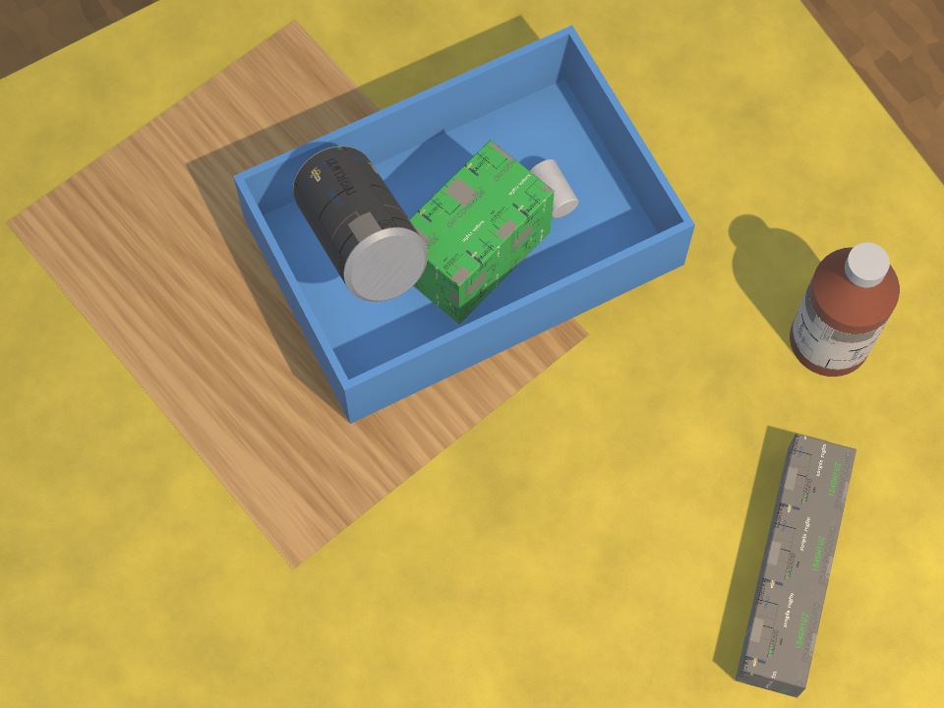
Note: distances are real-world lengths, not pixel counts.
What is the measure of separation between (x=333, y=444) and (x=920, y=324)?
47.8 cm

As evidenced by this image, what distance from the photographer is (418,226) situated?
1.411 metres

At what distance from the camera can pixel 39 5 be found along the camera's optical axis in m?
2.536

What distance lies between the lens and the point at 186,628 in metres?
1.377

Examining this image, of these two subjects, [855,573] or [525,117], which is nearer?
[855,573]

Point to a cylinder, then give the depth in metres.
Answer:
(559, 185), 1.482 metres

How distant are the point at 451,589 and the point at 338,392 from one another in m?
0.174

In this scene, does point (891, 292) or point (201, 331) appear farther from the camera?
point (201, 331)

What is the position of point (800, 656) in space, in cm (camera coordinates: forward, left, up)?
(133.3, -23.9, -21.9)

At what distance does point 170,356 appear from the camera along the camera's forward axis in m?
1.456

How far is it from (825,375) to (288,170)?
0.454 metres

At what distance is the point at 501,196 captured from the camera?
142.1cm

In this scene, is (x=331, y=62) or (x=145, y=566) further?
(x=331, y=62)

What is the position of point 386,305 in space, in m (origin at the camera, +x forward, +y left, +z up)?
(1.470, 0.068, 0.039)

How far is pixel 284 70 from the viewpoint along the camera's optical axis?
1.551m

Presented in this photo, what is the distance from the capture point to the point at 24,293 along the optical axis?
58.11 inches

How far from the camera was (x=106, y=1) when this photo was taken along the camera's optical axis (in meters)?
2.539

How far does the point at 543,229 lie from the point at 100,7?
1.265m
